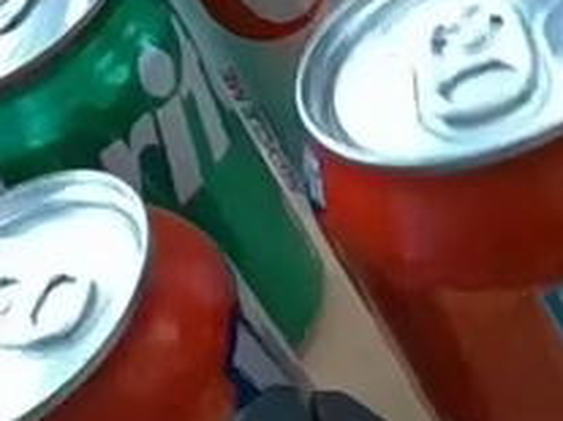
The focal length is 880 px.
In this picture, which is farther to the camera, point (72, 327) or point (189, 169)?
point (189, 169)

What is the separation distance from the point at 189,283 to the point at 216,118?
0.316ft

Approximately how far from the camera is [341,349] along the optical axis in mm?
259

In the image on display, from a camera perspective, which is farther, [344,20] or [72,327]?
[344,20]

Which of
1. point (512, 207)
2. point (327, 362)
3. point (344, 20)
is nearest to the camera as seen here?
point (512, 207)

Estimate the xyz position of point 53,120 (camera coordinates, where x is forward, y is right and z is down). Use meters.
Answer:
(0.194, -0.051, -0.020)

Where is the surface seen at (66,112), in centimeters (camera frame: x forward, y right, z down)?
(19.4, -4.8, -2.1)

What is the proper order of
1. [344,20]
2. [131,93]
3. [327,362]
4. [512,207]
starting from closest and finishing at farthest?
[512,207], [344,20], [131,93], [327,362]

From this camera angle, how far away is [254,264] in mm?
237

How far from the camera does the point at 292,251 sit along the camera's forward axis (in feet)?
0.829

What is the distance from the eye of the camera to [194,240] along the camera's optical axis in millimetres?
142

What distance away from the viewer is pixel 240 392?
0.439 feet

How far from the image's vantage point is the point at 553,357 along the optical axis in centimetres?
12.9

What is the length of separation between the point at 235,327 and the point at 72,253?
0.028 m

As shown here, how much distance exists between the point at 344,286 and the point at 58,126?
114mm

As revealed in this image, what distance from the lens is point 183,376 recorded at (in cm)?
12.4

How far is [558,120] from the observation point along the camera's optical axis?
0.364 ft

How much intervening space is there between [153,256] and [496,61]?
2.20 inches

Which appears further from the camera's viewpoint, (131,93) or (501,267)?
(131,93)

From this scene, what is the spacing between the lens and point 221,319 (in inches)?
5.24

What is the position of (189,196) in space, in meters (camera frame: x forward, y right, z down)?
(0.215, -0.023, -0.003)

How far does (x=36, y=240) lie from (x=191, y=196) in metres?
0.078

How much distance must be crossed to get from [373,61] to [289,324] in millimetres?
129
